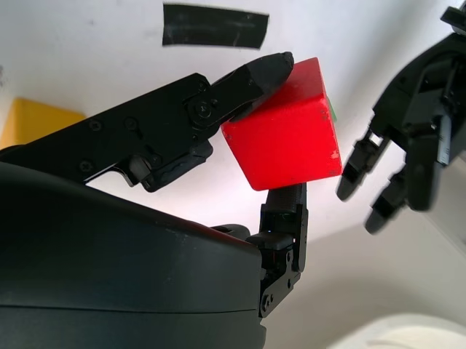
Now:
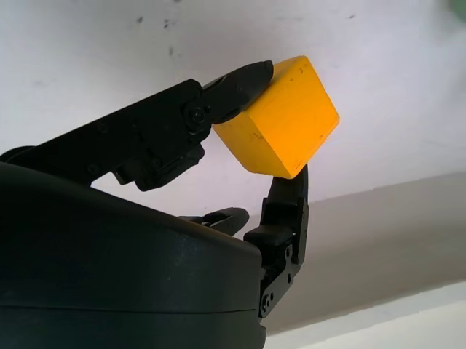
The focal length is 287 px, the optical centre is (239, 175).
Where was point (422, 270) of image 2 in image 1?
[326, 330]
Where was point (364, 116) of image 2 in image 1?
[245, 196]
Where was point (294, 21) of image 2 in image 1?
hidden
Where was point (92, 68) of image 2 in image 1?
out of view
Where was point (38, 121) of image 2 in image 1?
out of view
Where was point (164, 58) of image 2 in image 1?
hidden
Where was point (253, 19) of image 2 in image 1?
hidden
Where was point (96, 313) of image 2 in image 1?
on the gripper
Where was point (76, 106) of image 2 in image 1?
out of view
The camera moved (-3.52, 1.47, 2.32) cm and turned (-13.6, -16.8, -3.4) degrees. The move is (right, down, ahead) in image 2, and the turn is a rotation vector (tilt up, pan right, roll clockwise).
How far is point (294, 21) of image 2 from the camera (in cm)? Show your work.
Same point in image 1: hidden, so can't triangulate
Depth by eye ~ 23.0 cm
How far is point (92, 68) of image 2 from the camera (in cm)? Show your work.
Same point in image 1: out of view, so can't triangulate
Depth by eye ~ 22.5 cm
